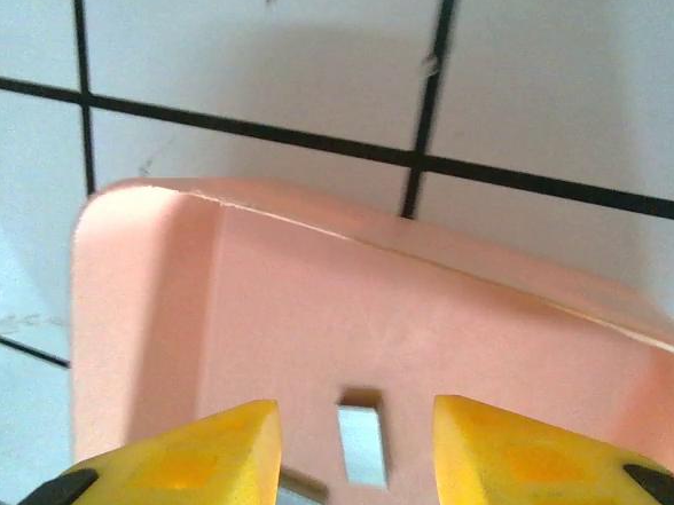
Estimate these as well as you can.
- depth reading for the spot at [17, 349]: 182 millimetres
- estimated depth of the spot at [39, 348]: 177 millimetres
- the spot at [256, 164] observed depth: 122 millimetres
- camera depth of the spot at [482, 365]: 117 millimetres
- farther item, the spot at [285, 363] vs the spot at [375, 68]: The spot at [285, 363]
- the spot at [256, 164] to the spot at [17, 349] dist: 137 millimetres
